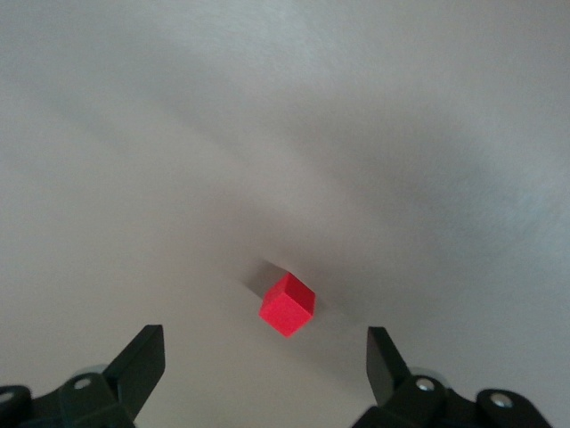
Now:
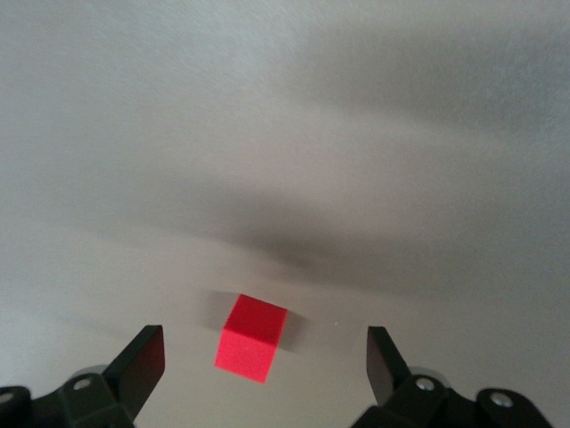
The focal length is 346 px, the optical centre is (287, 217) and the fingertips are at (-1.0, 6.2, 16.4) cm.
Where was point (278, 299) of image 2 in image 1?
[311, 283]
